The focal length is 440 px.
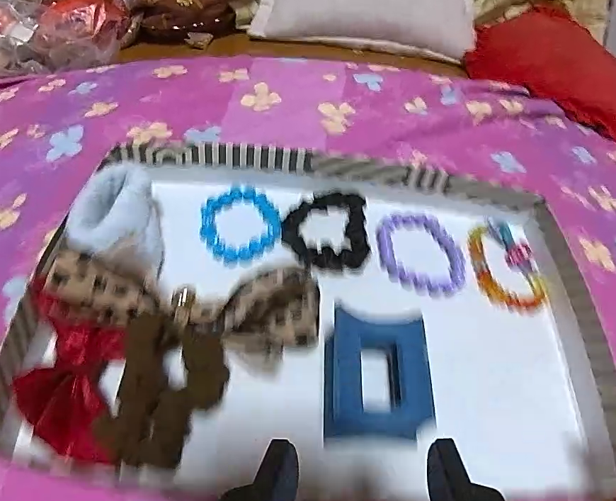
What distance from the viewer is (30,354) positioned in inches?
7.92

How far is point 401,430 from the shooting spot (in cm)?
17.6

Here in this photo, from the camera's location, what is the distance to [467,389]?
220mm

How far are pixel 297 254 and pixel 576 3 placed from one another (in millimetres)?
928

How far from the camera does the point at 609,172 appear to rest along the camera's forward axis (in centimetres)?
44.7

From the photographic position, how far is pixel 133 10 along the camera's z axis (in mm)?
651

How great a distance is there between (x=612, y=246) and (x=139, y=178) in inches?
15.59

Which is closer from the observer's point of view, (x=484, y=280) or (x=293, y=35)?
(x=484, y=280)

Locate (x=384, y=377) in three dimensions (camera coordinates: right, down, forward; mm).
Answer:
(40, 67, 222)

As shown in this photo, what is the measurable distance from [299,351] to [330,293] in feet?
0.149

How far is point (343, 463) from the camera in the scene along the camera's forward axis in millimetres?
188

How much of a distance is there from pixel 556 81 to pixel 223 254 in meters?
0.600

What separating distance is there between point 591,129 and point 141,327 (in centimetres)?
64.3

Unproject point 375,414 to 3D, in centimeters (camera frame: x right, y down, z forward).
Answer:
(2.9, 7.2, 18.0)

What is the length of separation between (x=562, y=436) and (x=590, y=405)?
0.083ft

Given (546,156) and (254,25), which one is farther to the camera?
(254,25)

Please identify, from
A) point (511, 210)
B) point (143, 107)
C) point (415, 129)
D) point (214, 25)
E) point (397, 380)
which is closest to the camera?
point (397, 380)

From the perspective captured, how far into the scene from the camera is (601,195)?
0.399 metres

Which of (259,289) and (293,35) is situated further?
(293,35)

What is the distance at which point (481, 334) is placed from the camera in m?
0.248

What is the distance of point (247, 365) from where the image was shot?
0.729 feet

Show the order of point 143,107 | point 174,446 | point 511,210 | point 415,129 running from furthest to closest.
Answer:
point 143,107, point 415,129, point 511,210, point 174,446

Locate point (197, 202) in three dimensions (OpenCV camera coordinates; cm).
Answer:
(-8.0, -3.7, 30.8)
